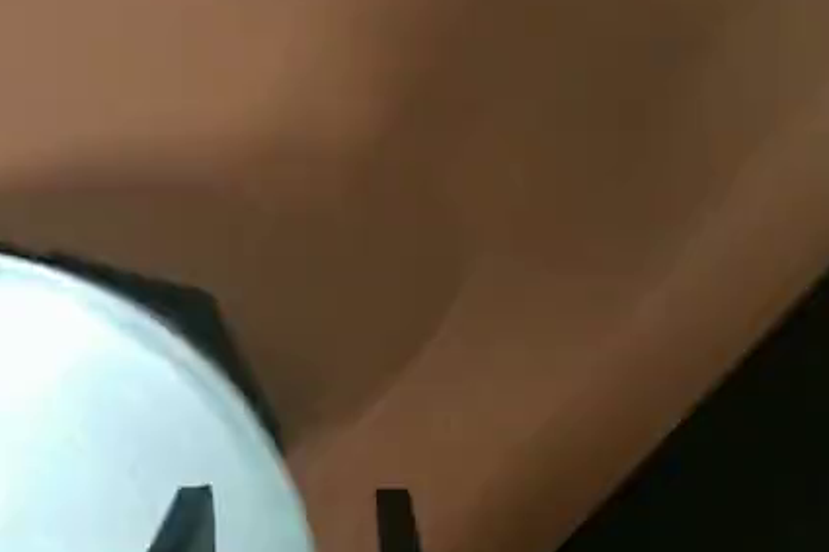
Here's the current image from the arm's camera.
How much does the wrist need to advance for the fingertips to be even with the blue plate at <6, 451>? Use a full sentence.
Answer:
The forward distance from the fingertips along the approach axis to the blue plate at <6, 451> is 82 millimeters.
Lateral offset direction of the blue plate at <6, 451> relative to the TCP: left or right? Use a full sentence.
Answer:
Relative to the gripper, the blue plate at <6, 451> is on the left.
